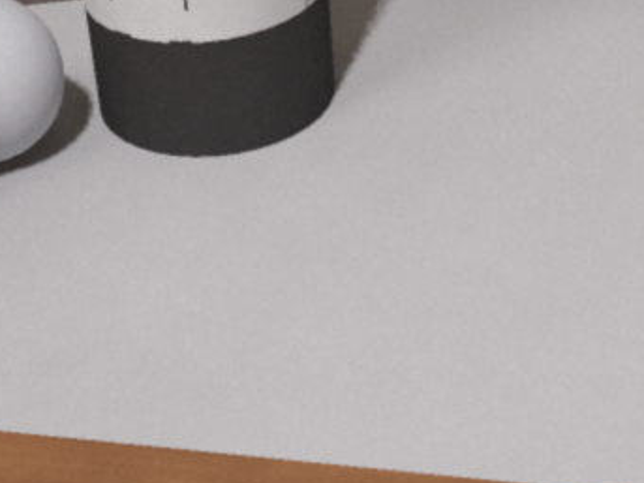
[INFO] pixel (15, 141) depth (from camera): 63 centimetres
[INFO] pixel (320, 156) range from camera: 63 centimetres
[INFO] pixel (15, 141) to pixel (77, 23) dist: 10 centimetres
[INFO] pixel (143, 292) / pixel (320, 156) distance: 8 centimetres
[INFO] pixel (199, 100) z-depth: 63 centimetres
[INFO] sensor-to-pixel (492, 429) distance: 52 centimetres
